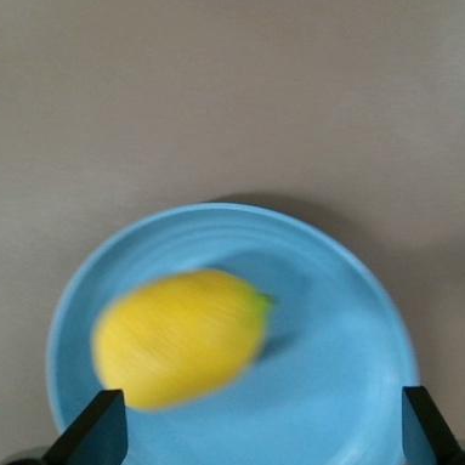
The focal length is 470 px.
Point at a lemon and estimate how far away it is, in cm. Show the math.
Position in the image: (181, 335)
Edges: (162, 278), (203, 392)
Apparent size = √((203 − 162)² + (392 − 278)²) = 121 px
Real size ≈ 5.7 cm
Distance from the camera = focal length × real size ÷ apparent size = 470 × 5.7 ÷ 121 = 22.1 cm
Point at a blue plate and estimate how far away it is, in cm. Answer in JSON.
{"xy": [300, 436], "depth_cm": 26.2}
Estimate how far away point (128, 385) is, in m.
0.210
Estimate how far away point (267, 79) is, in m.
0.250
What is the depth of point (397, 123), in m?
0.244
